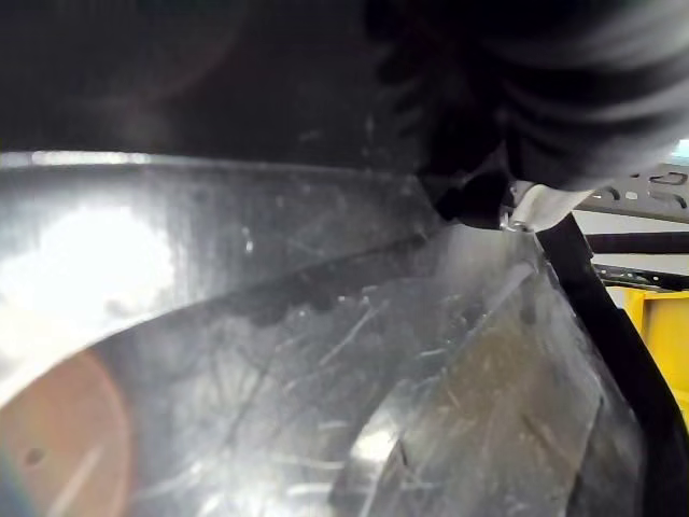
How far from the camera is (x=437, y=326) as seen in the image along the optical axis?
0.10m

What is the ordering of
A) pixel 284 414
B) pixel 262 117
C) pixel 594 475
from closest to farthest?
pixel 284 414 < pixel 262 117 < pixel 594 475

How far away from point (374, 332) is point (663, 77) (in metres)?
0.07

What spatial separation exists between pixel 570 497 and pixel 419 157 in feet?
0.44

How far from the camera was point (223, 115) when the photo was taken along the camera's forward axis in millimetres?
111

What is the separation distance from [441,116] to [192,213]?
84 mm

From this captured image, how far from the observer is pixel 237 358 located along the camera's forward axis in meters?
0.07

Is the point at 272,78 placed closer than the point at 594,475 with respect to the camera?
Yes

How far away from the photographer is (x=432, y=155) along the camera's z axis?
9.7cm

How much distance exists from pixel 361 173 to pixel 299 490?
0.08m

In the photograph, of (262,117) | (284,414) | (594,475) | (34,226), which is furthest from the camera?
(594,475)

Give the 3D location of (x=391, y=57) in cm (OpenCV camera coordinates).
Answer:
(0.7, -4.0, 6.2)

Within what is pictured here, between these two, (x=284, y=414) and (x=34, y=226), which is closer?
(x=284, y=414)

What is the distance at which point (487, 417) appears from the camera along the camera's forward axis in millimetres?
115

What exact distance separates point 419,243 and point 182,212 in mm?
79

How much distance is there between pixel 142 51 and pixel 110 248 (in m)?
0.06

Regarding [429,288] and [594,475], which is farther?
[594,475]

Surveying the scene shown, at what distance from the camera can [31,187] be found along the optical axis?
0.09 meters

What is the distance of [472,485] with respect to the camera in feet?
0.31

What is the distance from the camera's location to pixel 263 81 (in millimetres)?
106

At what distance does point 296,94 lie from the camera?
0.06 meters

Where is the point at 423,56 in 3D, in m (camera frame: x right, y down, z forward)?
(0.013, -0.041, 0.064)

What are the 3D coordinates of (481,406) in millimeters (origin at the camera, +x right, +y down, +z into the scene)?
(44, 44, 115)
